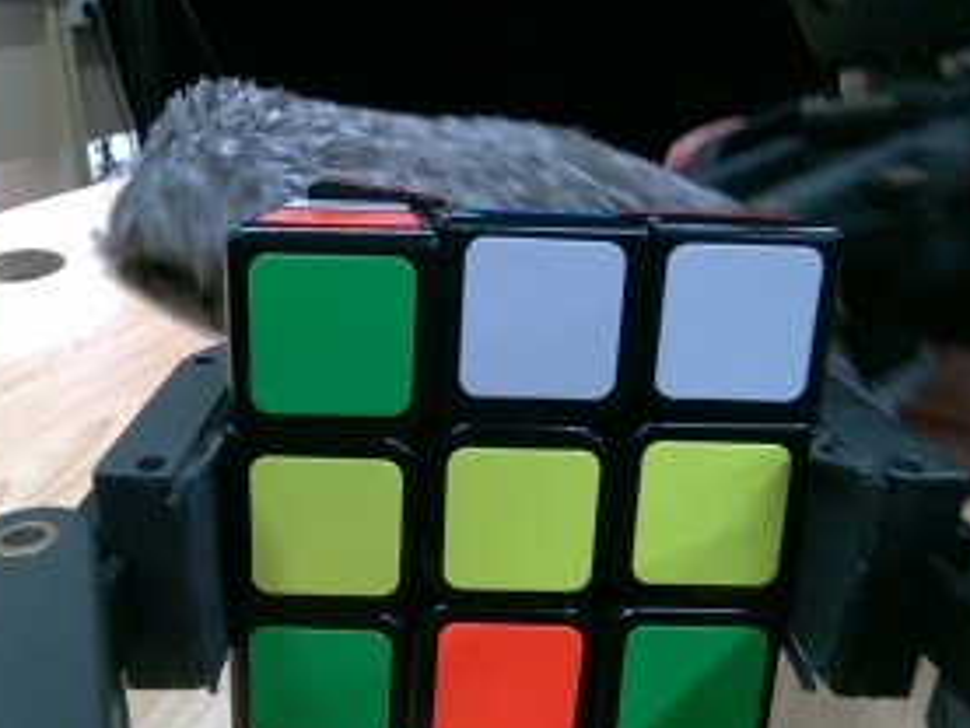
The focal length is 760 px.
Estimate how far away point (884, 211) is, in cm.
13.4
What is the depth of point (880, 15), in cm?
17.5
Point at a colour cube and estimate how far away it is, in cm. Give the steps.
Position in the image: (527, 379)
Edges: (226, 472), (800, 488)
Apparent size = √((800 - 226)² + (488 - 472)²) = 574 px
Real size ≈ 6.3 cm
Depth = focal length · real size / apparent size = 760 · 6.3 / 574 = 8.3 cm
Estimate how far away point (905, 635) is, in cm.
7.5
